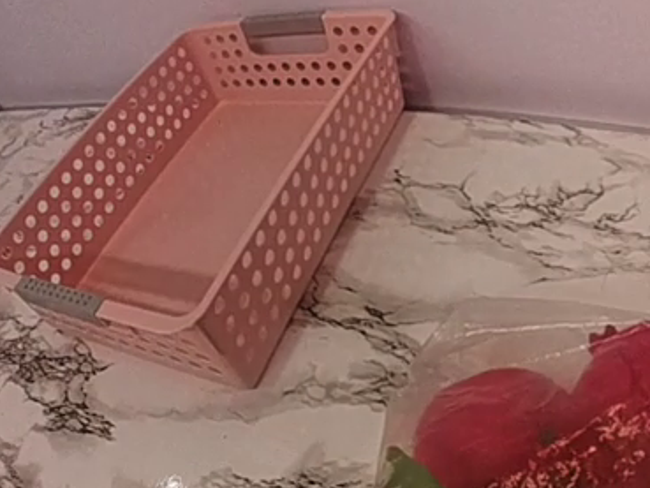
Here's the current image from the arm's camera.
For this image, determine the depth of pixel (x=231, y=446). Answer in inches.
12.6 in
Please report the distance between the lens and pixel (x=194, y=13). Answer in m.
0.533 m
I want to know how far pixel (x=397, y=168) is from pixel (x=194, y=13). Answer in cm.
25.6 cm
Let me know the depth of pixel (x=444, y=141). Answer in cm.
44.1 cm
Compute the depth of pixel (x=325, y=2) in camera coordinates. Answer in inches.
18.3 in
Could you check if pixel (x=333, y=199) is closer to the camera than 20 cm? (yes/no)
No
